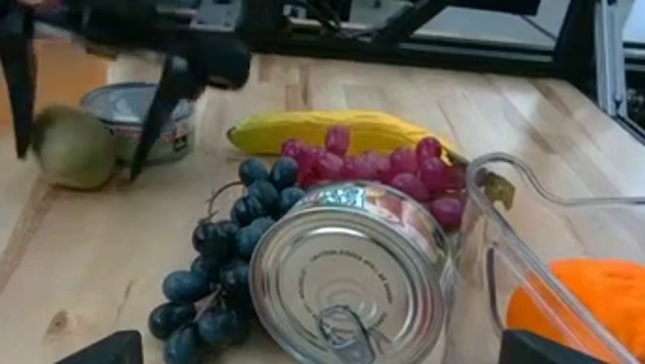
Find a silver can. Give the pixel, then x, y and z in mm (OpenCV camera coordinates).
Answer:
[349, 279], at (11, 40, 247)

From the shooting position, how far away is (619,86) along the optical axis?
0.710 meters

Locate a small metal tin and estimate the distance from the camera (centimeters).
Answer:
(131, 107), 43.7 centimeters

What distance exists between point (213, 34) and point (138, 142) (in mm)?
87

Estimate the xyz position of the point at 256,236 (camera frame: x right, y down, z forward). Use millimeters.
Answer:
(-32, 26, 288)

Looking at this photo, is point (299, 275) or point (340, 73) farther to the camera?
point (340, 73)

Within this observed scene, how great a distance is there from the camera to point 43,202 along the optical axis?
372 mm

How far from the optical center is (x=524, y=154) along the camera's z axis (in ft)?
1.802

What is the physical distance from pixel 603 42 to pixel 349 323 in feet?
1.984

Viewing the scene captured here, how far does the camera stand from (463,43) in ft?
2.640

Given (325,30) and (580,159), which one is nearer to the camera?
(580,159)

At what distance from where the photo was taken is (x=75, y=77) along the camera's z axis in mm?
476

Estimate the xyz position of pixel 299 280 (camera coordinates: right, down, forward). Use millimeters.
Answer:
(-10, 42, 252)

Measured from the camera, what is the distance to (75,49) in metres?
0.468

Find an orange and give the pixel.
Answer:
(619,325)

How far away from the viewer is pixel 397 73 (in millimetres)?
710

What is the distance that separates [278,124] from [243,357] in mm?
224

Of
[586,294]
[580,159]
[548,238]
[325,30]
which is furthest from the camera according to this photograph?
[325,30]

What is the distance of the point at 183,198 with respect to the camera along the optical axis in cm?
39.8

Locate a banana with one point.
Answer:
[319, 133]

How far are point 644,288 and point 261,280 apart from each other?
5.89 inches
